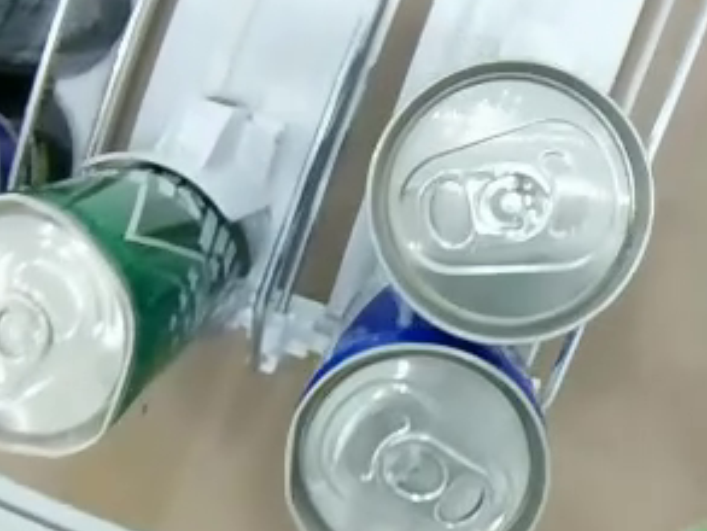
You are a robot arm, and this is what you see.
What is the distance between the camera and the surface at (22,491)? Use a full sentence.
The photo places the surface at (22,491) at a depth of 49.5 centimeters.
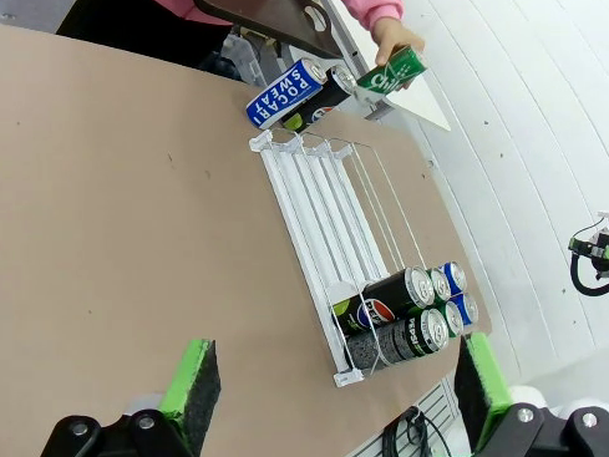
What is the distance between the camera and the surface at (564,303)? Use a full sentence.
The photo places the surface at (564,303) at a depth of 171.7 centimeters.
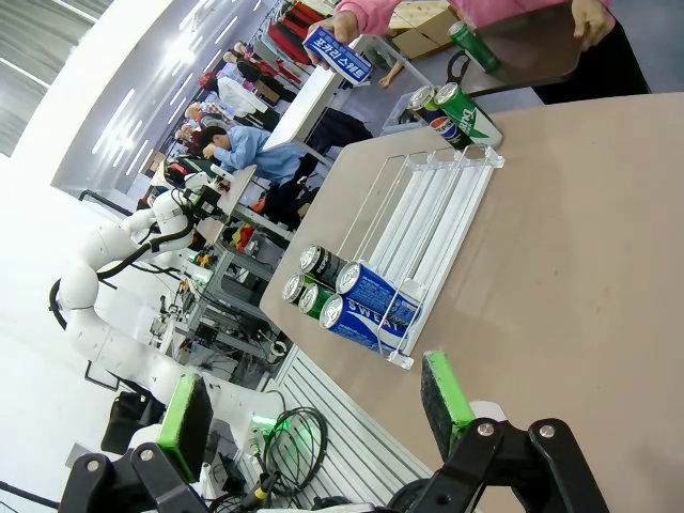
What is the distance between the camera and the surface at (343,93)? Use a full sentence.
The photo places the surface at (343,93) at a depth of 469.1 centimeters.
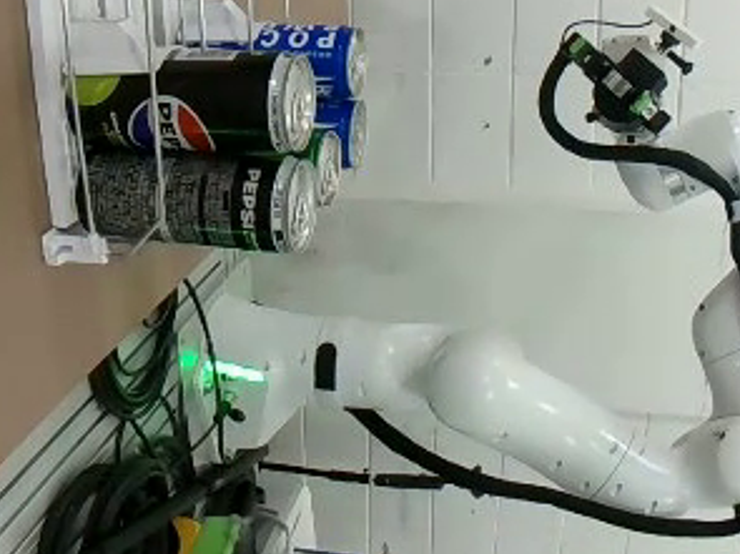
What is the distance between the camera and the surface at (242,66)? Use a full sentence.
The photo places the surface at (242,66) at a depth of 47.4 centimeters.
